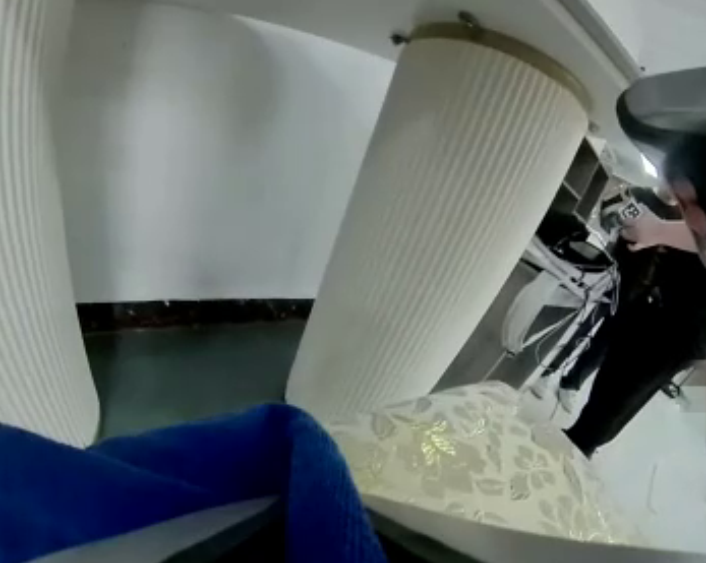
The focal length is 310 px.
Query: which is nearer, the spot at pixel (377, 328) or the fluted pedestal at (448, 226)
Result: The fluted pedestal at (448, 226).
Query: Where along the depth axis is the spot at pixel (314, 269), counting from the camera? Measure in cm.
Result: 91.1 centimetres.
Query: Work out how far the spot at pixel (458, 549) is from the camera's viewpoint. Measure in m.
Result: 0.058 metres.
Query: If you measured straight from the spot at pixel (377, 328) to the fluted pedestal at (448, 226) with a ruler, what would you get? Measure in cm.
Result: 17.9 centimetres.
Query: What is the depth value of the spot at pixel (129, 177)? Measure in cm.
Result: 52.4 centimetres.
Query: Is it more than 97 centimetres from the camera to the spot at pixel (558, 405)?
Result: Yes.
